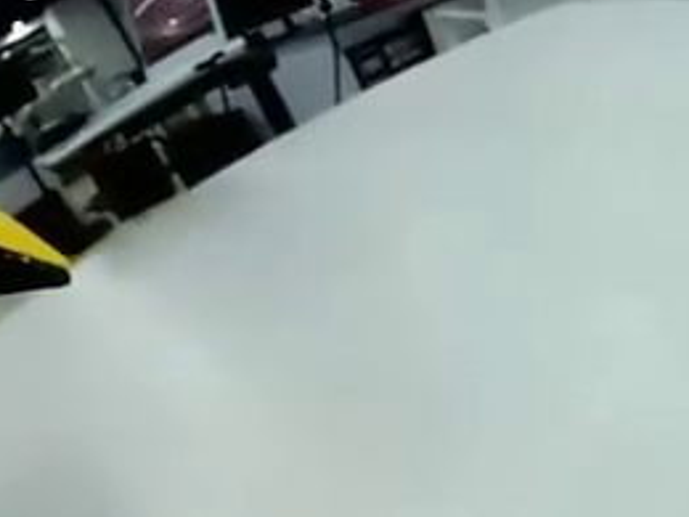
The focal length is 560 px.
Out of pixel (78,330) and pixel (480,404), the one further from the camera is pixel (78,330).
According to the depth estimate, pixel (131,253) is 0.453m from the camera.
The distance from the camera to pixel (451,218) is 0.306m.
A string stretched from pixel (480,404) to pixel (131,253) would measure 0.359m.
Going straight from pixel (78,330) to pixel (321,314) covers 0.193m.
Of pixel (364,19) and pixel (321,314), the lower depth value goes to pixel (321,314).
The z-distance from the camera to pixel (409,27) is 1.975m.
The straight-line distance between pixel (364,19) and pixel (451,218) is 1.794m.
